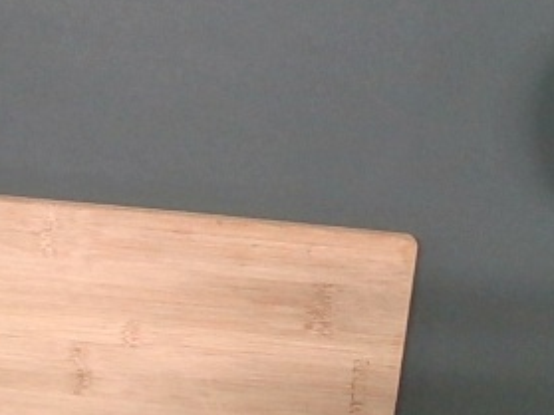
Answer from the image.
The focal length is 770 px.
point 481,128 observed depth - 505 millimetres
point 22,6 / point 501,382 distance - 404 millimetres
camera range to point 469,267 - 521 millimetres
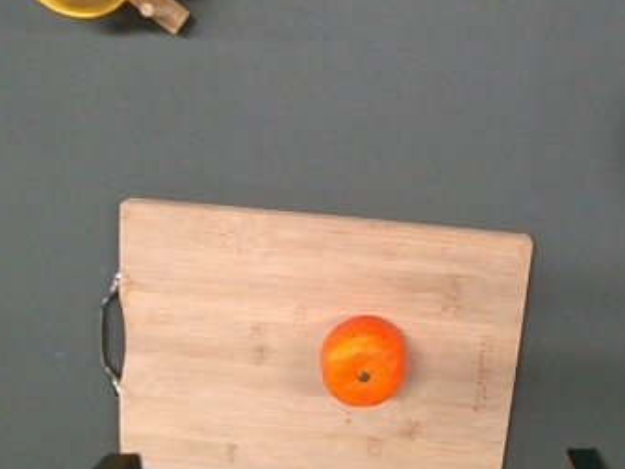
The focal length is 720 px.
point 284,162 observed depth - 582 millimetres
point 490,17 / point 112,230 distance - 348 millimetres
camera range to point 490,17 - 535 millimetres
